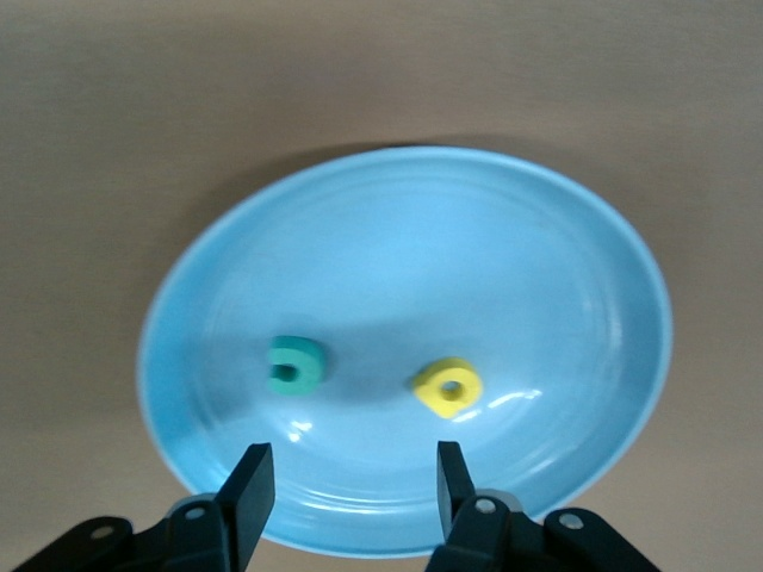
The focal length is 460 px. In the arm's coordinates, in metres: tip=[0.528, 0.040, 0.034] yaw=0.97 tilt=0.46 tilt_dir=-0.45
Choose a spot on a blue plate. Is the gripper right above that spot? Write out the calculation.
Blue plate: at (407, 259)
Spot straight below the gripper: (353, 388)
Gap right in the picture: about 0.023 m
Gap up in the picture: about 0.060 m
Picture right, in the arm's axes = (cos(yaw), sin(yaw)) = (cos(0.97), sin(0.97)) = (0.565, 0.825)
Picture up, in the arm's axes = (-sin(yaw), cos(yaw)) = (-0.825, 0.565)
Move = gap right * picture right + gap up * picture up = 0.023 * (0.565, 0.825) + 0.060 * (-0.825, 0.565) = (-0.037, 0.053) m
Goal = tip + move = (0.528, 0.040) + (-0.037, 0.053) = (0.491, 0.093) m
Length of the move = sqrt((-0.037)^2 + 0.053^2) = 0.065 m
Lined up (within 0.02 m)? 0.065 >= 0.02, so no
